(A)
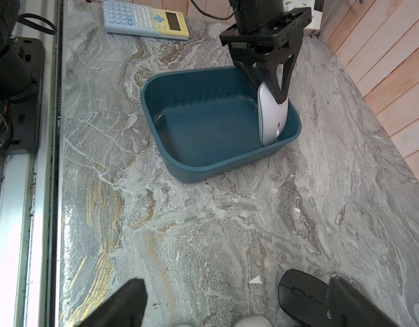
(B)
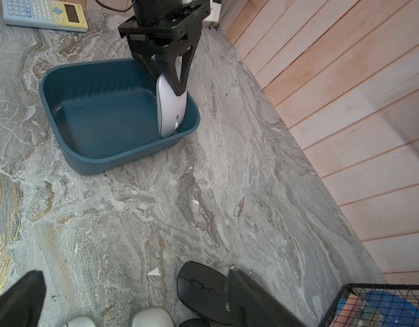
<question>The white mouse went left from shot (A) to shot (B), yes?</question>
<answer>yes</answer>
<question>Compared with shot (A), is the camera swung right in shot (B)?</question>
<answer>yes</answer>
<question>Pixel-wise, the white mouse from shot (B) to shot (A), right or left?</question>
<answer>right</answer>
